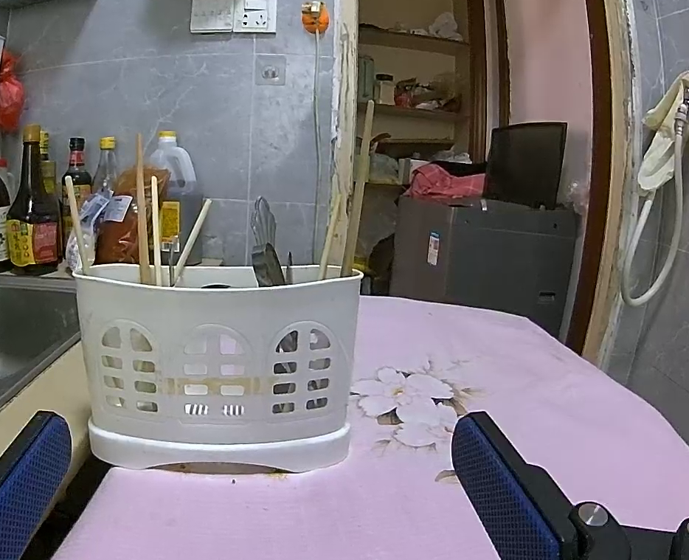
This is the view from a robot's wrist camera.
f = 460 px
what depth is pixel [417, 316] at
(Unit: cm)
61.9cm
Which lies at the greater depth: pixel [463, 381] or pixel [526, 219]?
Pixel [526, 219]
Which object lies further away from the lens, pixel [426, 456] or pixel [245, 379]?
Pixel [426, 456]
Pixel [595, 281] or pixel [371, 21], which one's closer?
Pixel [595, 281]
